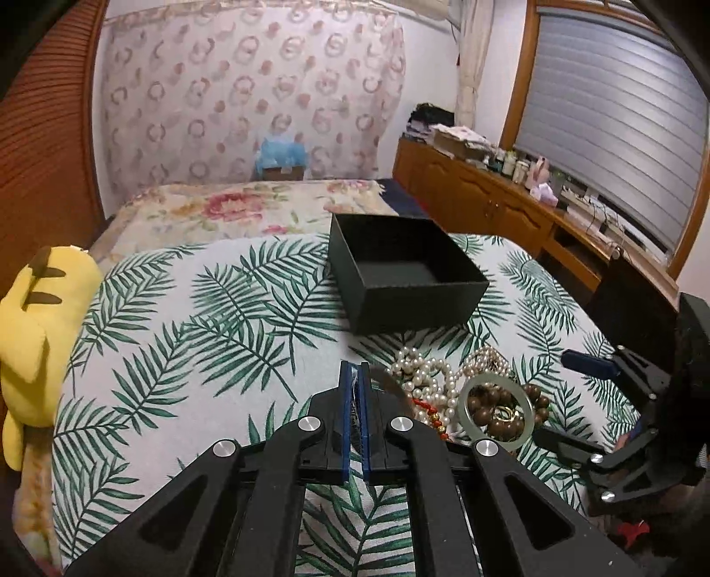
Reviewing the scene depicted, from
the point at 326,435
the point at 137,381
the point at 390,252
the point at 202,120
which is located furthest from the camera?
the point at 202,120

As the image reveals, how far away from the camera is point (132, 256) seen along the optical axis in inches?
10.51

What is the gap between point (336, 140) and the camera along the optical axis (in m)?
1.845

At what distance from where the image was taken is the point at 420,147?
1.820m

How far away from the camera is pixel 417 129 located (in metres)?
1.858

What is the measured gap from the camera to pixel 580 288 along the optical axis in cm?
100.2

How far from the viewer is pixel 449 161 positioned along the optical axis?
1.593m

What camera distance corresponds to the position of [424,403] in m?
0.179

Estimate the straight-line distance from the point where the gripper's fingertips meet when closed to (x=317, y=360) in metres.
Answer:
0.089

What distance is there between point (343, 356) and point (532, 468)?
0.191 metres

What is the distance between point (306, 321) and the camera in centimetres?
24.2

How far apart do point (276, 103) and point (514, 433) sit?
2141 mm

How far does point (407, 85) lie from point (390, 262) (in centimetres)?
220.7

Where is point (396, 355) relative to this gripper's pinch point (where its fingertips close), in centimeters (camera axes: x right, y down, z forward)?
(3.5, 1.0, 9.4)

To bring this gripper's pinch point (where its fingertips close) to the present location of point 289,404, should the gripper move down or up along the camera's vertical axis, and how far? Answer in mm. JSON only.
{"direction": "down", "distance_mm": 38}

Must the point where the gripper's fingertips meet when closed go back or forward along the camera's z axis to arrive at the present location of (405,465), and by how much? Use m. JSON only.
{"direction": "back", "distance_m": 0.064}

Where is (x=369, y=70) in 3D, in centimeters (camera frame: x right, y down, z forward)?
(11.4, -174.4, 150.7)

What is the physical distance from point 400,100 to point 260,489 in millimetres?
2446

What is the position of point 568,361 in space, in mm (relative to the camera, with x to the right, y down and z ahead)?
(187, 52, 180)

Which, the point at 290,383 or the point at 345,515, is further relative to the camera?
the point at 290,383

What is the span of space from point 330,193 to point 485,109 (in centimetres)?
154.4

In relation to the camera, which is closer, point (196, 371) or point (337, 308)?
point (196, 371)

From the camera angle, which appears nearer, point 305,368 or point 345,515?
point 345,515

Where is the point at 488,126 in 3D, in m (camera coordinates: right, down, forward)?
(1.031, -1.358, 1.600)

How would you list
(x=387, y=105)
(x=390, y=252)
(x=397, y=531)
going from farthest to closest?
(x=387, y=105) → (x=390, y=252) → (x=397, y=531)

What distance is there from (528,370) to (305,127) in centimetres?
210.0

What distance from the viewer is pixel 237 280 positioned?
268 mm
